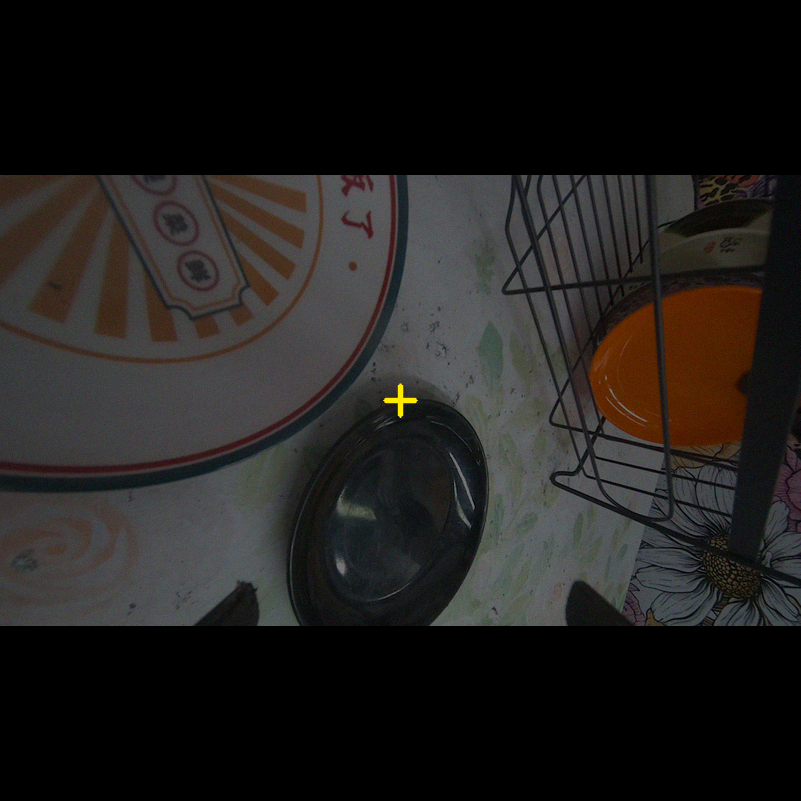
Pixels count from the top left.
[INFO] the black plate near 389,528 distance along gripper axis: 0.089 m
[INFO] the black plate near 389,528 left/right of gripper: Left
